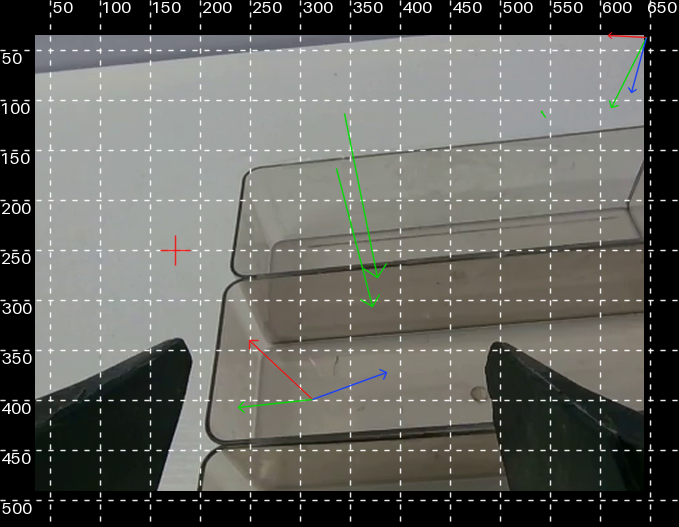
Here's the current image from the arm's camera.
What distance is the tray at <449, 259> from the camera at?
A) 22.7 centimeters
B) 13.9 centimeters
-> A
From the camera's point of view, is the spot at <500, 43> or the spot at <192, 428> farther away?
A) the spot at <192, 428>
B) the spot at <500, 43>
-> B
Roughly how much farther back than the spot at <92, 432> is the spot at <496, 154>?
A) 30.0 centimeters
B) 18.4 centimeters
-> B
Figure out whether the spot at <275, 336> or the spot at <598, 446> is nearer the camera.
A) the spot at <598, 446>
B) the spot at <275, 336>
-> A
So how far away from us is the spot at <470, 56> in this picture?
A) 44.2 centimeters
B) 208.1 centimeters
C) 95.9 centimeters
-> A
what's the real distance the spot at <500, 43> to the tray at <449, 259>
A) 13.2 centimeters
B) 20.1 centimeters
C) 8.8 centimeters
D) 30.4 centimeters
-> D
